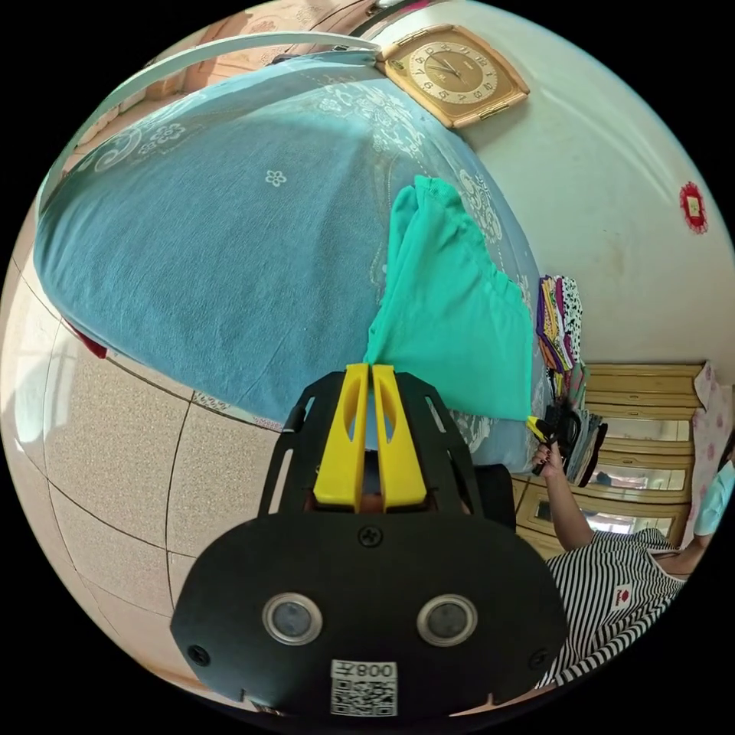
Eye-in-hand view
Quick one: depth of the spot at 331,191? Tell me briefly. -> 210 mm.
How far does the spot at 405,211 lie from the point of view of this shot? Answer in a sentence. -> I'd say 270 mm.
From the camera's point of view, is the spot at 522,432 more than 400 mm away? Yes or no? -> yes
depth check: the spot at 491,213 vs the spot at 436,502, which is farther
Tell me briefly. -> Probably the spot at 491,213.
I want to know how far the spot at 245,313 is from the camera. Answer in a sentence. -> The spot at 245,313 sits about 163 mm away.
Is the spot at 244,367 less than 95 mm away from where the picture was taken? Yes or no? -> no
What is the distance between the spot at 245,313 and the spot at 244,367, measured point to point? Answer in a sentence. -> My estimate is 46 mm.
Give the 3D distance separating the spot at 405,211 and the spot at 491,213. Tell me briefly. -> Close to 573 mm.
